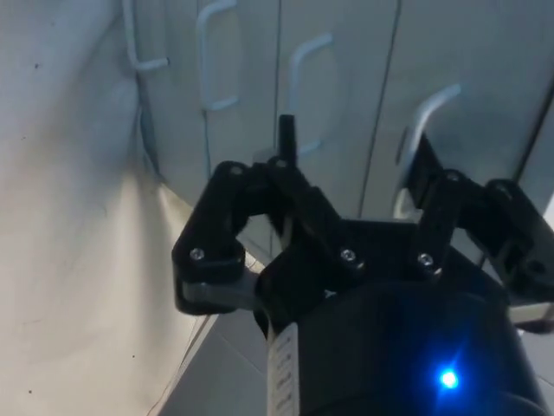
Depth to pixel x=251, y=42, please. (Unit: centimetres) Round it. 32
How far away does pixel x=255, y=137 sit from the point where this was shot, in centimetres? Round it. 36
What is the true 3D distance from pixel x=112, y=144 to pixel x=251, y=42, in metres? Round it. 0.19
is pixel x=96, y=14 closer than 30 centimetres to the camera Nope.
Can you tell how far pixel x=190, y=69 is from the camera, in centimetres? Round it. 39
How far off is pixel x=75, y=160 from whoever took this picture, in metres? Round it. 0.44
